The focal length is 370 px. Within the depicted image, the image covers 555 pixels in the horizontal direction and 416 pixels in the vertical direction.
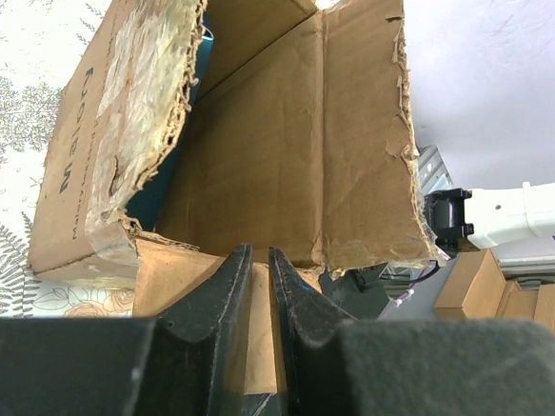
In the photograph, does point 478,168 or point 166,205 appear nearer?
point 166,205

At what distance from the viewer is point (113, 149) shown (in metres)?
0.155

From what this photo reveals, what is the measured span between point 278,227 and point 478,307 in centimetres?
58.3

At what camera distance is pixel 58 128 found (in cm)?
29.3

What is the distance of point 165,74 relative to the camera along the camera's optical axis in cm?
12.9

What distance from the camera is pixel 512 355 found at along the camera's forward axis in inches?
1.29

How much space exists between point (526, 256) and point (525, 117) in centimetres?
27.0

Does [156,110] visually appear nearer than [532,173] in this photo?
Yes

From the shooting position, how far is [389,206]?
0.555 feet

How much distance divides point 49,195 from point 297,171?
18.7 cm

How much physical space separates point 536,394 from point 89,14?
0.432 metres

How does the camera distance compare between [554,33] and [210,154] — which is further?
[554,33]

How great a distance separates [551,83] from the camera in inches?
23.80

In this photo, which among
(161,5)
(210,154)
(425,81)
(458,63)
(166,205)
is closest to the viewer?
(161,5)

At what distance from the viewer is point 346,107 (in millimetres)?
199

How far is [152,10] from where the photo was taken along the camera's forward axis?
159mm

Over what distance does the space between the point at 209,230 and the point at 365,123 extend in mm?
133

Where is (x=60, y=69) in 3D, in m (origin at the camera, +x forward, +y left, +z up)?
(0.326, 0.195, 0.124)

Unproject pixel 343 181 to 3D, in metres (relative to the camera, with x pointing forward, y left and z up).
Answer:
(0.189, -0.033, 0.013)

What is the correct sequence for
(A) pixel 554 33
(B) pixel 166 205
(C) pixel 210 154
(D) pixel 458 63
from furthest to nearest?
(D) pixel 458 63 → (A) pixel 554 33 → (B) pixel 166 205 → (C) pixel 210 154

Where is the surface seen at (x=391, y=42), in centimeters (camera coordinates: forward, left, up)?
(18.8, -5.7, 8.3)

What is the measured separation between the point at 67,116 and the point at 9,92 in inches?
2.66

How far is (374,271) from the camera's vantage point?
543mm
